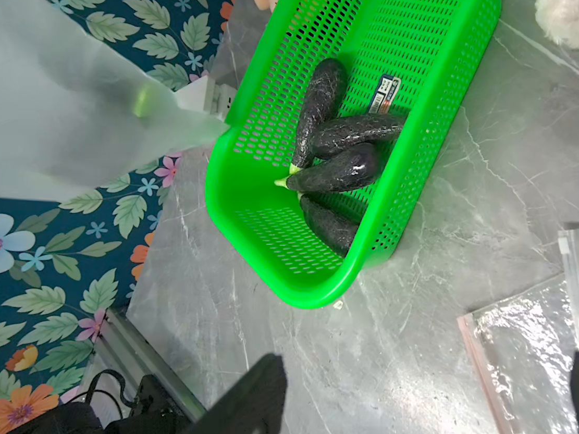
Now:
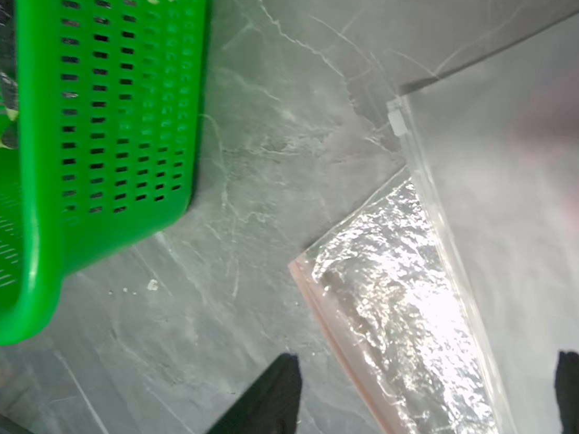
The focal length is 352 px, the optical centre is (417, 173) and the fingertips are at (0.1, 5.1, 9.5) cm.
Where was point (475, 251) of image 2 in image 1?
out of view
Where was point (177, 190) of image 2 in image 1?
[391, 245]
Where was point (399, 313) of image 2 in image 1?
[534, 380]
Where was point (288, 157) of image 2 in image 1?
[471, 245]
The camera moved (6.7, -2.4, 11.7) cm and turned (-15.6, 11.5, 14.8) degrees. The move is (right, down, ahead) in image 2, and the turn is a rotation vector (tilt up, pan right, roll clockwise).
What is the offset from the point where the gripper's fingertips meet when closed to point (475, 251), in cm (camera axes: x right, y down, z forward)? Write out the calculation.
In image 1: out of view, so can't triangulate
Depth ≈ 17.8 cm
Right of the camera ≈ 2.9 cm
Down from the camera ≈ 3.7 cm
Offset = (right, down, depth) - fingertips = (2.9, 3.7, 17.8) - (0.1, 5.1, 9.5) = (2.8, -1.4, 8.3) cm
Between the fingers? no
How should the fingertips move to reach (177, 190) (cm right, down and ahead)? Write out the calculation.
In image 1: (391, 245)
Lens distortion: small
Corrected for the turn = (391, 245) rotated by (15.6, -11.5, -14.8) degrees = (327, 163)
Shift in x = 327 - 177 = 150 px
Pixels from centre = 327 - 417 = -90 px
Depth = (focal length × move right - pixels from centre × move ahead) / shift = (352 × 6.7 - (-90) × 11.7) / 150 = (2358.4 - (-1053)) / 150 = 3411.4 / 150 = 22.7 cm
Right of the camera ≈ -15.6 cm
Down from the camera ≈ 1.0 cm
Offset = (right, down, depth) - fingertips = (-15.6, 1.0, 22.7) - (0.1, 5.1, 9.5) = (-15.7, -4.1, 13.2) cm
Between the fingers? no
